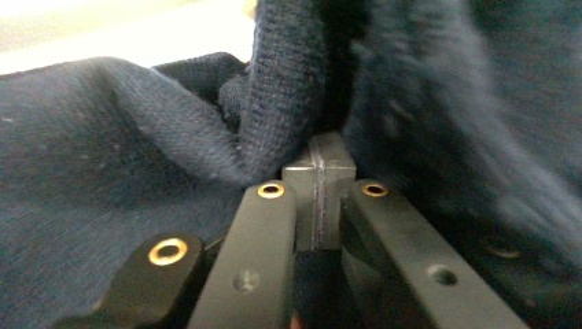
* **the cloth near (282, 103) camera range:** 0.090 m
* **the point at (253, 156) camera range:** 0.095 m
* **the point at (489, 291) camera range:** 0.049 m
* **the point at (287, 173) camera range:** 0.091 m
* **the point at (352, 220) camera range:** 0.076 m
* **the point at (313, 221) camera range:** 0.094 m
